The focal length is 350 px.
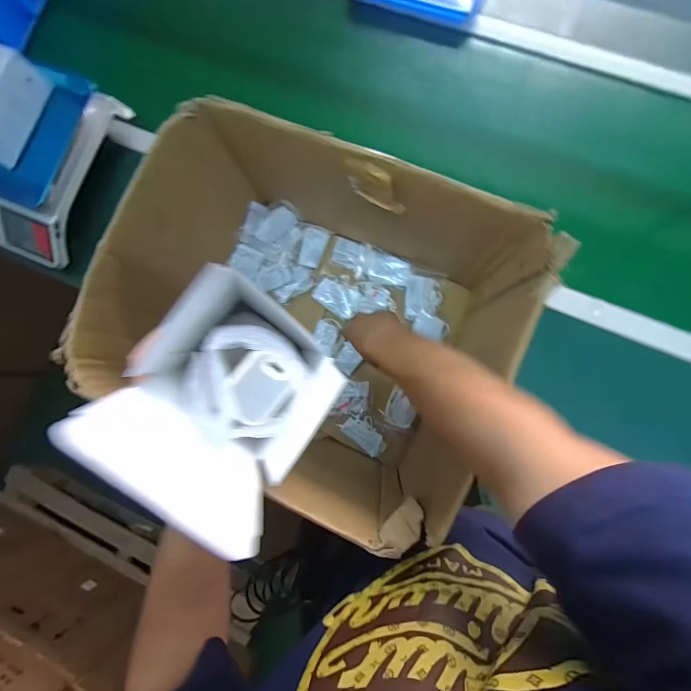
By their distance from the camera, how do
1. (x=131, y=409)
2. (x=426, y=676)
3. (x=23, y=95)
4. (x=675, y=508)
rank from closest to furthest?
(x=131, y=409) → (x=675, y=508) → (x=426, y=676) → (x=23, y=95)

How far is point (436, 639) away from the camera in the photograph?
0.245 meters

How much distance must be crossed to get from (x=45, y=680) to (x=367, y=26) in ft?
5.857

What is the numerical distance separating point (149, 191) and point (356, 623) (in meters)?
0.487

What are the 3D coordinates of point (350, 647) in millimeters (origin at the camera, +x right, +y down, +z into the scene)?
(4, 226, 260)

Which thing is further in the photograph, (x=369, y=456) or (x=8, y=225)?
(x=8, y=225)

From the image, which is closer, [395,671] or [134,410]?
[134,410]

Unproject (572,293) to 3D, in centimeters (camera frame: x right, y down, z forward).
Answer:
(39.5, -9.0, 60.3)

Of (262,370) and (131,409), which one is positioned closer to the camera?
(131,409)

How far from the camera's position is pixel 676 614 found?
13.9 centimetres

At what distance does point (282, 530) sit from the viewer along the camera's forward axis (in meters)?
0.497

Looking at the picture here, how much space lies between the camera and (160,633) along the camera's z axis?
0.287 meters

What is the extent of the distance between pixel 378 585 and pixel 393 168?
41.8cm

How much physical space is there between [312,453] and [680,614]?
1.461 feet

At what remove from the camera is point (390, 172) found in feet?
1.200

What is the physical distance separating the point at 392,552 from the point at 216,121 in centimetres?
49.4

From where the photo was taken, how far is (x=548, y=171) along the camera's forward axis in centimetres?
73.1

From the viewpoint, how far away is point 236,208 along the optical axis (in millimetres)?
605

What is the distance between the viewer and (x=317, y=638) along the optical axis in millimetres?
290

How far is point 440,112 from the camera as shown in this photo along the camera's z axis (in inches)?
30.62

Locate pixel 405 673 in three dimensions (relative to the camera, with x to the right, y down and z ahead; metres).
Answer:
(0.038, 0.208, 0.220)

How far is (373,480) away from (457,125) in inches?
30.37

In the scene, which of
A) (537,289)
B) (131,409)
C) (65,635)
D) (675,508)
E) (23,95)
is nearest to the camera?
(131,409)
